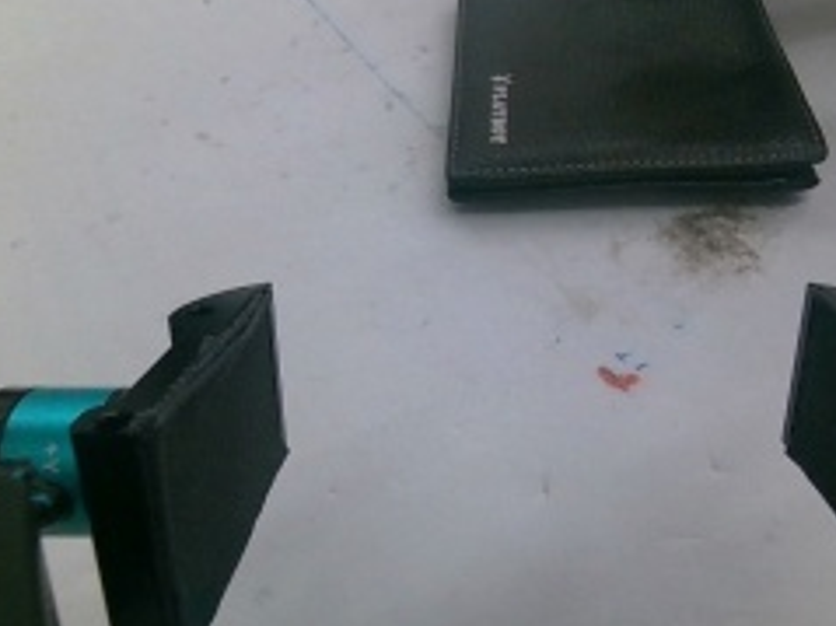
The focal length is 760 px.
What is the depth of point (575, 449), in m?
0.158
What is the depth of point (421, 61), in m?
0.255
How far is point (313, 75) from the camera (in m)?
0.253
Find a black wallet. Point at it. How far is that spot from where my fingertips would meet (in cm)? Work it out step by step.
Where the fingertips would meet: at (538, 367), depth ≈ 11.2 cm
Black wallet: at (624, 85), depth ≈ 21.4 cm
Ahead = object depth - fingertip depth = 21.4 - 11.2 = 10.2 cm
Right of the fingertips ≈ 3.4 cm
Down from the fingertips ≈ -7.4 cm
Total distance = √(ahead² + right² + down²) = √(10.2² + 3.4² + (-7.4)²) = 13.1 cm
